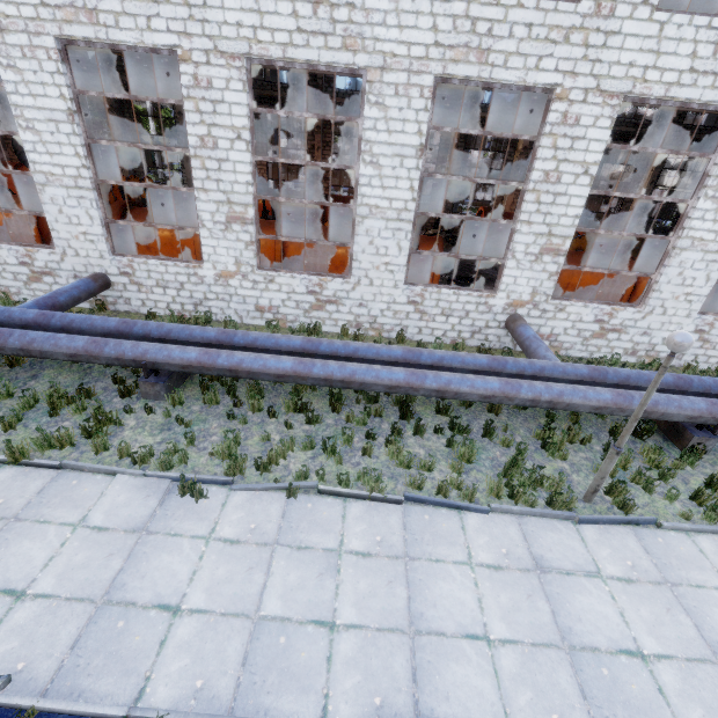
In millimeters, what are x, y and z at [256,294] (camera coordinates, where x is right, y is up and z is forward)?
(-3230, 2020, 11717)

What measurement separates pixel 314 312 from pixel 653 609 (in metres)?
10.1

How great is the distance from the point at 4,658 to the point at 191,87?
11.2m

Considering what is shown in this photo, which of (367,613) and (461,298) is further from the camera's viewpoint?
(461,298)

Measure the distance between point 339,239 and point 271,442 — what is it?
893 cm

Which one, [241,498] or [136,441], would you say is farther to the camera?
[136,441]

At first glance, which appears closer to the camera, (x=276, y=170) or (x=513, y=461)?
(x=513, y=461)

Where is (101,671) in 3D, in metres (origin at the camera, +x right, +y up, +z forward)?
(-2.89, -3.50, 4.12)

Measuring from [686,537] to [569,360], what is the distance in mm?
5779

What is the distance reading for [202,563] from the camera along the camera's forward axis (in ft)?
17.3

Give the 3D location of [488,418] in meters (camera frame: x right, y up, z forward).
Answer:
(3.09, -1.43, 8.83)

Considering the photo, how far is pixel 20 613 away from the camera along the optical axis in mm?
4543

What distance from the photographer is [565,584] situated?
5444 mm

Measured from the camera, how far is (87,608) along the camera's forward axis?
4646 mm

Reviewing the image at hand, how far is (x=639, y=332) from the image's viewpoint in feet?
38.4

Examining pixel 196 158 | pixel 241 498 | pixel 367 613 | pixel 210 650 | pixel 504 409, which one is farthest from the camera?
pixel 196 158

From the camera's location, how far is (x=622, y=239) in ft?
76.5

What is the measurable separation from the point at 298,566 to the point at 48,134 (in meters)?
12.4

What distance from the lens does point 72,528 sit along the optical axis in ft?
18.2

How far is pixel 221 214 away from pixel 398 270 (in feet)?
17.5

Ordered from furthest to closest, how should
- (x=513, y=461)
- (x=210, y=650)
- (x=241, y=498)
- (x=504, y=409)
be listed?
(x=504, y=409)
(x=513, y=461)
(x=241, y=498)
(x=210, y=650)

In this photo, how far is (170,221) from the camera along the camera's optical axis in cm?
1386

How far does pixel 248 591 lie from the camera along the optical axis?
16.4 feet
